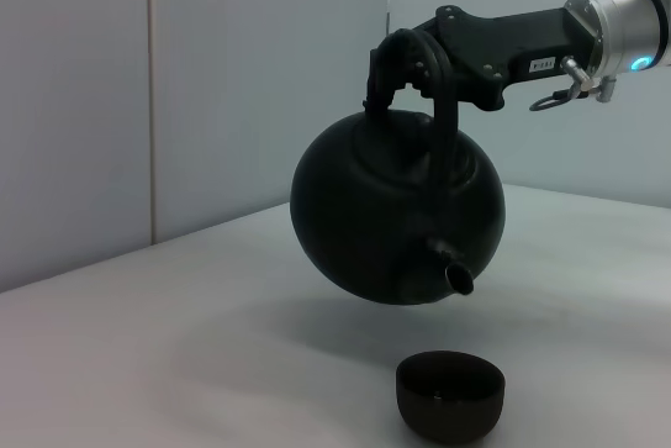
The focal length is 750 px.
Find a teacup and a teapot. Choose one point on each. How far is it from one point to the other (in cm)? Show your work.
Teacup: pixel (452, 395), depth ~ 37.2 cm
Teapot: pixel (397, 214), depth ~ 38.4 cm
Gap across the image ~ 9.2 cm
Depth gap = 38.4 - 37.2 = 1.2 cm
Total distance = sqrt(gap across the image**2 + depth gap**2) = sqrt(9.2**2 + 1.2**2) = 9.3 cm
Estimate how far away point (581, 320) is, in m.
0.50
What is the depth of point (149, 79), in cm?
61.7
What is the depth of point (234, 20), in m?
0.70
